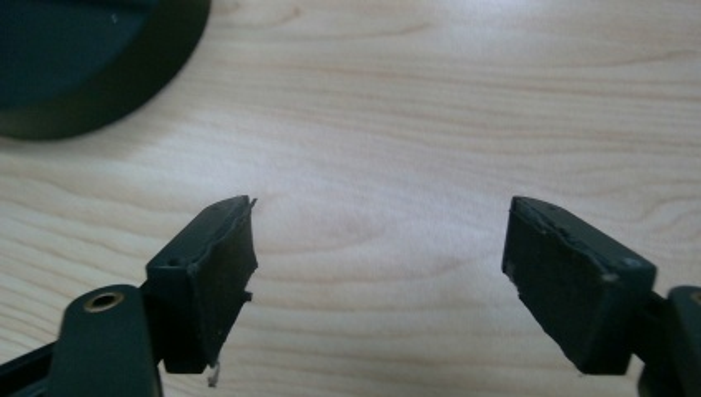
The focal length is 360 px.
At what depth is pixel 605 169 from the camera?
143 mm

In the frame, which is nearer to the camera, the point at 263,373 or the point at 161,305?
the point at 161,305

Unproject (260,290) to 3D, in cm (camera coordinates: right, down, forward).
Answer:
(-3.6, 3.7, 14.3)

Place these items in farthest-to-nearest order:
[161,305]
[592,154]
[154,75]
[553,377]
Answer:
[154,75]
[592,154]
[553,377]
[161,305]

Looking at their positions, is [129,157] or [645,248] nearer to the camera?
[645,248]

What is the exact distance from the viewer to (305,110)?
16.4 cm

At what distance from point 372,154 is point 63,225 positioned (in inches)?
5.61

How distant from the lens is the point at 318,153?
0.16 metres

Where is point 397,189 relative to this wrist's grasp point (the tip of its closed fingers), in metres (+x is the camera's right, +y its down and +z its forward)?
(0.011, -0.010, 0.037)

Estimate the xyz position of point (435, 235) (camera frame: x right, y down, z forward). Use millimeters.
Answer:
(34, 15, 142)

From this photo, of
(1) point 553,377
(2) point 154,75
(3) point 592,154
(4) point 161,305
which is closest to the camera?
(4) point 161,305

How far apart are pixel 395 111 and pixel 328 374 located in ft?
0.36

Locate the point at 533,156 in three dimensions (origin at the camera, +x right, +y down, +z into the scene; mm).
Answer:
(76, -17, 148)

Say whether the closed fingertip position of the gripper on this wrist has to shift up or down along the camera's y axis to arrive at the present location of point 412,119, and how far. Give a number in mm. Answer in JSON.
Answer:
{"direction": "up", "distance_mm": 41}

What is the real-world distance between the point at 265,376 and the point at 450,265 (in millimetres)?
82

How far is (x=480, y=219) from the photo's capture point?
0.468 ft

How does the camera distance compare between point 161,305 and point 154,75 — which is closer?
point 161,305

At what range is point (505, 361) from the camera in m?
0.13

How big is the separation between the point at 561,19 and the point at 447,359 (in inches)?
6.25

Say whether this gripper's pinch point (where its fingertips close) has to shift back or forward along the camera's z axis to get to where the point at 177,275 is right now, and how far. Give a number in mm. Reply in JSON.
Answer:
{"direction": "back", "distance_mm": 48}

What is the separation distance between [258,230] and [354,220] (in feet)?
0.13

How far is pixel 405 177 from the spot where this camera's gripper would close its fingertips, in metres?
0.04

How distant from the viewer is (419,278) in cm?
13.8

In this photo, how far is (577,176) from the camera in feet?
0.47

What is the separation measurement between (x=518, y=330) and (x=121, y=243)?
16.5cm

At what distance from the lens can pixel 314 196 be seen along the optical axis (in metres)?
0.15

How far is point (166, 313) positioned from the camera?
67mm
